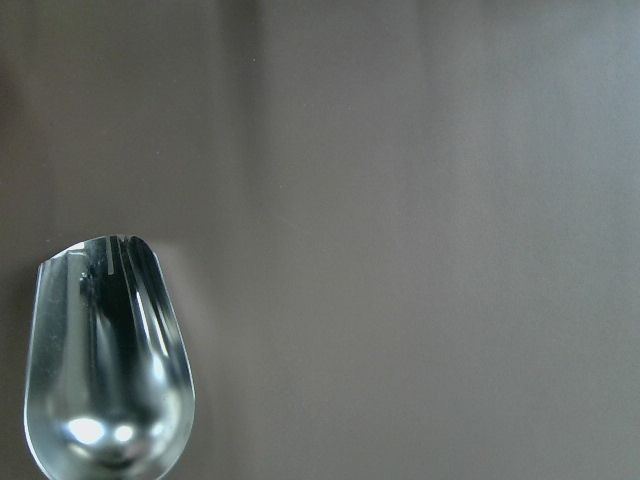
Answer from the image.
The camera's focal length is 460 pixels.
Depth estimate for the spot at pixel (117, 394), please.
27.0 cm

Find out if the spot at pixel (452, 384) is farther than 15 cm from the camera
Yep

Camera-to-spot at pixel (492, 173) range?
29.7 cm

